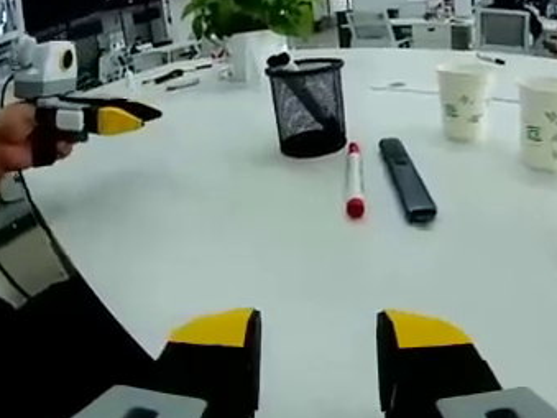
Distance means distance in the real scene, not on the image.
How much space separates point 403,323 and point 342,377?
0.238 ft

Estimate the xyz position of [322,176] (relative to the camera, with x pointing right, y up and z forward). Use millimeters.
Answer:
(43, 31, 336)

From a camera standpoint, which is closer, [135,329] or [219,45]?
[135,329]

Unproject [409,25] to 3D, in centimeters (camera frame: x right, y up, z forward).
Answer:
(125.7, 174.0, 281.5)

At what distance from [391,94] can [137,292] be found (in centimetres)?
51.6

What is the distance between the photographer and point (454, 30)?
257.0cm

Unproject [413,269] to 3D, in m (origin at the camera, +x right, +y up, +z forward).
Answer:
(0.084, -0.040, 0.207)

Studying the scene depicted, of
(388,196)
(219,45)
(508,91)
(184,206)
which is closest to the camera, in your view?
(388,196)

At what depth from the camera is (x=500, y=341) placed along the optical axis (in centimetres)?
14.4

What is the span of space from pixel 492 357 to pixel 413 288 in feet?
0.219

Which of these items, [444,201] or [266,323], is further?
[444,201]

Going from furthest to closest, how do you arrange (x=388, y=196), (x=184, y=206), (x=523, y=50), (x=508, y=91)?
(x=523, y=50)
(x=508, y=91)
(x=184, y=206)
(x=388, y=196)

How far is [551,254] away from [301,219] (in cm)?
19.3

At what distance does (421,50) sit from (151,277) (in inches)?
43.69

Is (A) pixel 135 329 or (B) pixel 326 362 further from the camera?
(A) pixel 135 329

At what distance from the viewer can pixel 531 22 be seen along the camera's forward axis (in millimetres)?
1812

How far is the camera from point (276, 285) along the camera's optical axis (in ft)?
0.718

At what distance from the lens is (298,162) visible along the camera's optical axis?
1.229 feet

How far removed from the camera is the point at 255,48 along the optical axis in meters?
0.803

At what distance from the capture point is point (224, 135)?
19.37 inches

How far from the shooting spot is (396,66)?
79.1 centimetres

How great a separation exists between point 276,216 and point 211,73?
97.2 centimetres

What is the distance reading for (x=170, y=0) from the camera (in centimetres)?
517.2
